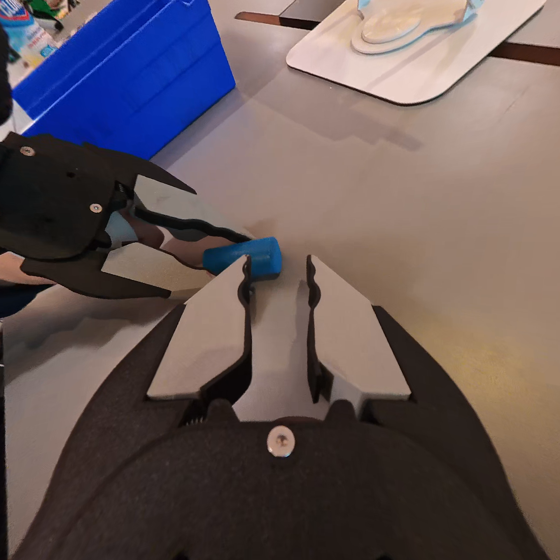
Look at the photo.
what's the gap in depth from the spot at column 112, row 174 to the spot at column 327, row 204
Measure in cm. A rough figure will do.
Answer: 6
what is distance of the spot at column 402, row 106 to the camera
Measure in cm. A rough figure will do.
Answer: 22
In this photo, does the spot at column 296, row 141 lie less than 30 cm from the point the shot was taken from? Answer yes or no.
Answer: Yes
What's the z-distance of the spot at column 26, row 331 from the camera? Measure in cm. A rough figure will do.
Answer: 29
The spot at column 130, row 40 is less than 10 cm from camera, true? Answer yes or no.
Answer: No
how far apart the spot at column 327, row 204 and the spot at column 130, row 40
Measure in cm. A rough figure will do.
Answer: 27
Give the depth of the spot at column 535, row 67 relative to the camera. Measure in cm. A rough figure will do.
Answer: 19
